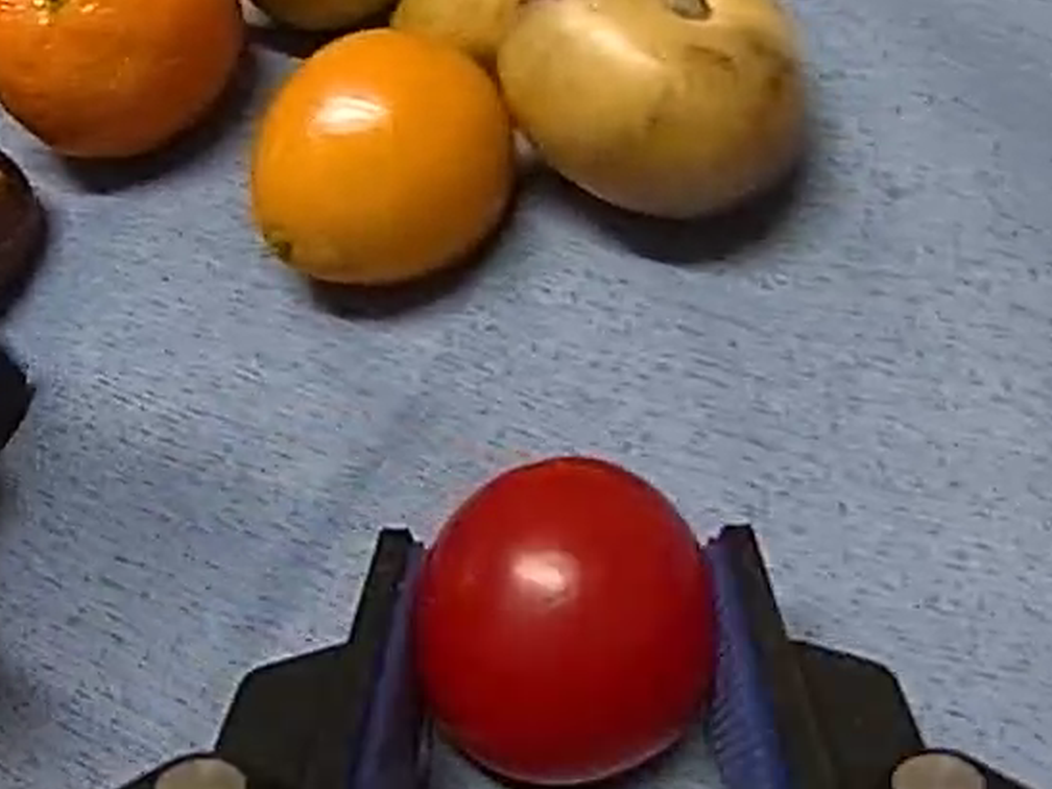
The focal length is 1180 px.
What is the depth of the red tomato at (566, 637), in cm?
11.1
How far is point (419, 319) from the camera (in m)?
0.169
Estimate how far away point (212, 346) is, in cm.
16.9
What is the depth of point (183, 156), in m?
0.196
